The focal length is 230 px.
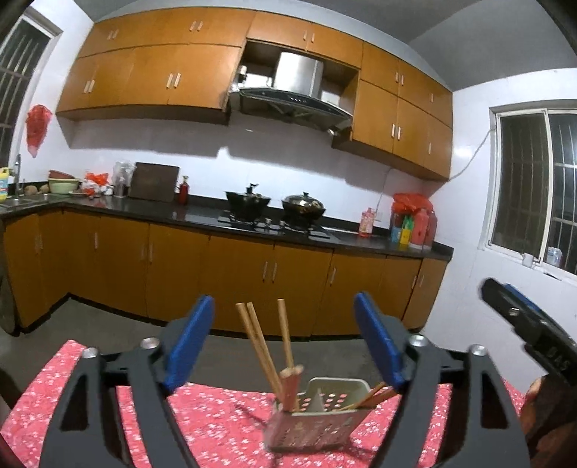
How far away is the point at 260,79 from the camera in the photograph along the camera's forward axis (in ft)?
5.372

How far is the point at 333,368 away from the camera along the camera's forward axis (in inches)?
51.46

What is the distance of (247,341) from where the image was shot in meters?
1.438

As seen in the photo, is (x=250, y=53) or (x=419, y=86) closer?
(x=250, y=53)

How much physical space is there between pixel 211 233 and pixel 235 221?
0.217 metres

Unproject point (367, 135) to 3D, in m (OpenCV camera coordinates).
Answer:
(0.594, -0.740, 1.548)

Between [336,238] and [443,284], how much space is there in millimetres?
1176

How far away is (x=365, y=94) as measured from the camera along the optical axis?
1475 millimetres

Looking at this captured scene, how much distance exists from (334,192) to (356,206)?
0.246 meters

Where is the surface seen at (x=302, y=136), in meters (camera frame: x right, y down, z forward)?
(0.117, -0.820, 1.818)

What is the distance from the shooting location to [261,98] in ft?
4.261

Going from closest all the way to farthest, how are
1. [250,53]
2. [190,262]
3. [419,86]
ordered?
1. [190,262]
2. [250,53]
3. [419,86]

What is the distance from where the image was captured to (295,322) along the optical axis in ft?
4.925

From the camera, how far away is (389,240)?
6.333 ft

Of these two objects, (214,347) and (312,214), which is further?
(312,214)

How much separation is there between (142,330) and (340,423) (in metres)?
1.475

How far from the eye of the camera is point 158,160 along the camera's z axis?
1.613 m

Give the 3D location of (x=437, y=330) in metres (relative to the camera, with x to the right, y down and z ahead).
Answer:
(1.362, 0.879, 1.648)

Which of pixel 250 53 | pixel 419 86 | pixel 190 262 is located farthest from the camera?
pixel 419 86

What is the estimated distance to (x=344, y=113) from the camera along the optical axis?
140.0cm

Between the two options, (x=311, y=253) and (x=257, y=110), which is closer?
(x=311, y=253)

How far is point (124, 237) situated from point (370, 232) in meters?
1.930

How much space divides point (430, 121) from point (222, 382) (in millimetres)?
2529
